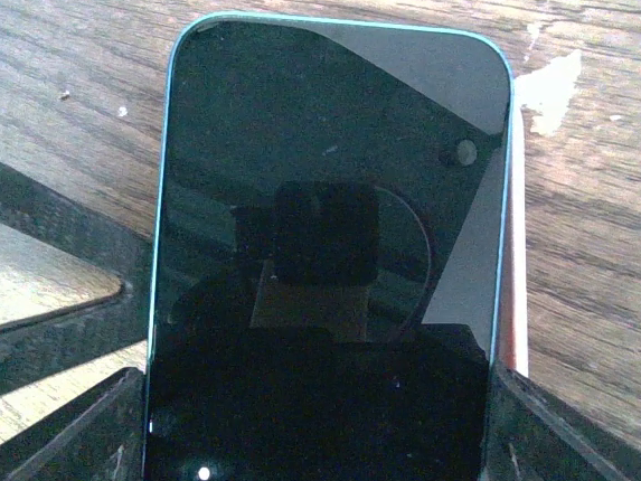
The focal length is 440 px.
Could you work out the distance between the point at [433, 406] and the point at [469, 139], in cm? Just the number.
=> 5.6
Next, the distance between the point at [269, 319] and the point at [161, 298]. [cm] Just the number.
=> 2.3
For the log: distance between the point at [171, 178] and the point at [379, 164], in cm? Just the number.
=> 4.3
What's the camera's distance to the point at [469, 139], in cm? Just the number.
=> 9.3
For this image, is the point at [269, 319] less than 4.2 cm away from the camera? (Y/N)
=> N
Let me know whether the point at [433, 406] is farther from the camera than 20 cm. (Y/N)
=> N
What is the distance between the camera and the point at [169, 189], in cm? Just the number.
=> 8.9
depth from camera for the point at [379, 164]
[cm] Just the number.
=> 9.2
